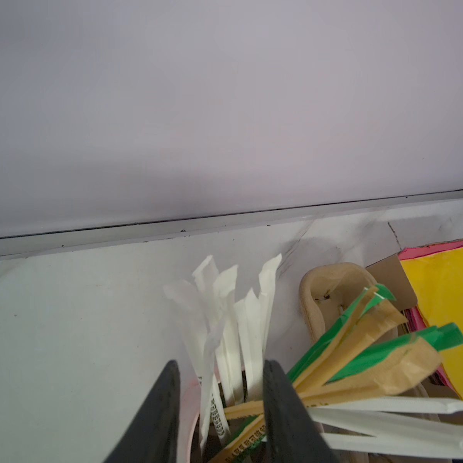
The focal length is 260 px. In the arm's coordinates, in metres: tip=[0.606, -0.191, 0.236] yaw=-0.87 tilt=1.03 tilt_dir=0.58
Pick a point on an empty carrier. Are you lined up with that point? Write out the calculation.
Empty carrier: pixel (334, 288)
Spot straight below the gripper: (179, 391)
Error right in the picture ≈ 0.180 m
Error up in the picture ≈ 0.103 m
Picture right, in the arm's axes = (cos(yaw), sin(yaw)) = (cos(-0.87), sin(-0.87)) = (0.645, -0.764)
Picture up, in the arm's axes = (-sin(yaw), cos(yaw)) = (0.764, 0.645)
Move = error right * picture right + error up * picture up = 0.180 * (0.645, -0.764) + 0.103 * (0.764, 0.645) = (0.195, -0.071) m
Goal = tip + move = (0.606, -0.191) + (0.195, -0.071) = (0.801, -0.262) m
Length of the move = sqrt(0.195^2 + (-0.071)^2) = 0.208 m
Lined up (within 0.02 m)? 0.208 >= 0.02, so no
